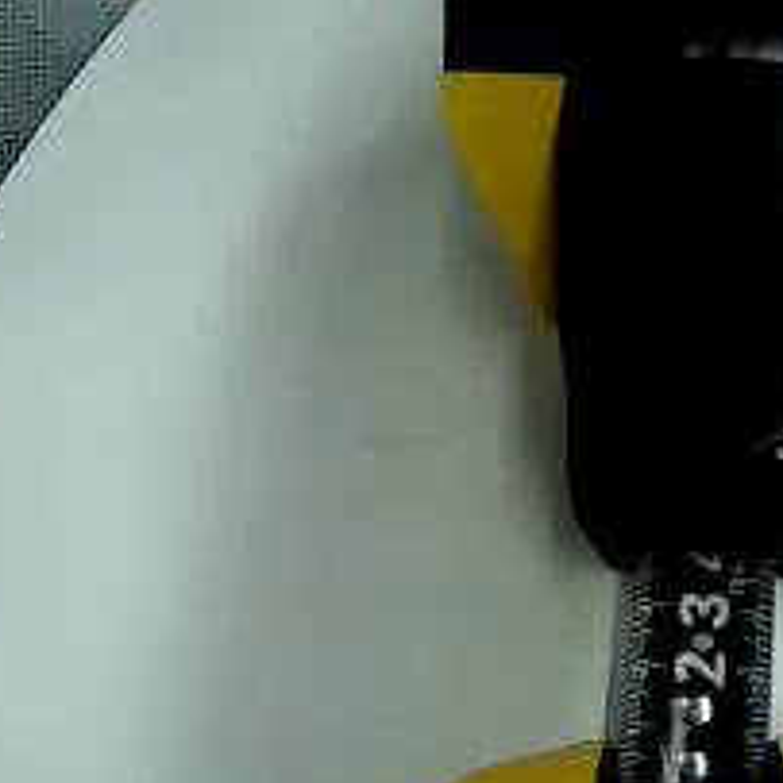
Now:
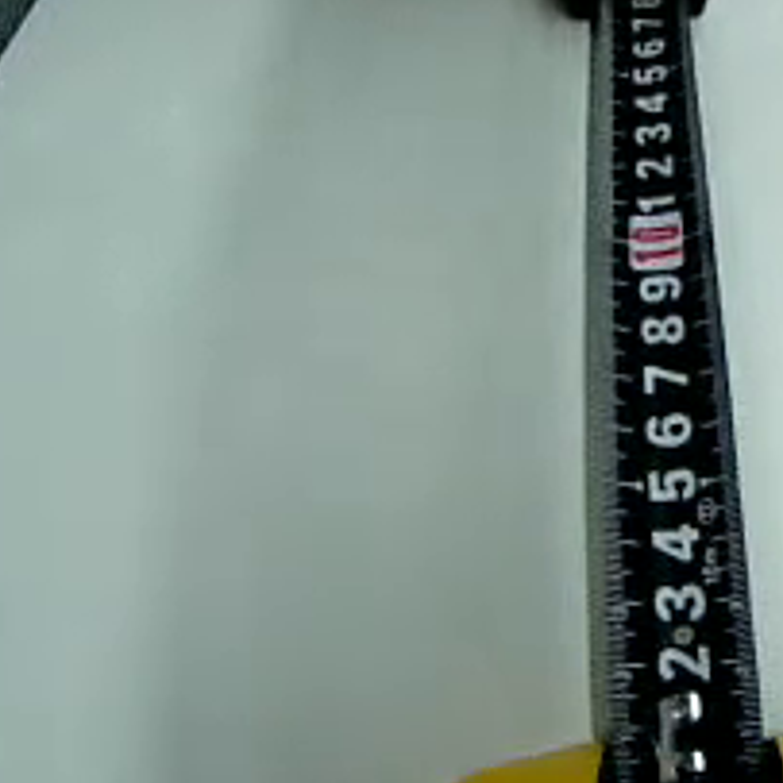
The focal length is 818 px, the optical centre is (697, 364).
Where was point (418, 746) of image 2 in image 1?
out of view
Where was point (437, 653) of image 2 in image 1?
out of view
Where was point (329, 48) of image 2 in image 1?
[262, 527]
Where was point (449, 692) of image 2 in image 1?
out of view
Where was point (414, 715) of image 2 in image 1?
out of view
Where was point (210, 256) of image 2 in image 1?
out of view
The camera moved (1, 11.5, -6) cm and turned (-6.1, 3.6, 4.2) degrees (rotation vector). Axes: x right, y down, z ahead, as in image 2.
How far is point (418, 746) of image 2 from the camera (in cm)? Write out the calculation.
Match in image 1: out of view, so can't triangulate
Depth ~ 12.5 cm
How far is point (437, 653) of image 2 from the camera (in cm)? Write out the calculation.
Match in image 1: out of view, so can't triangulate
Depth ~ 13.3 cm
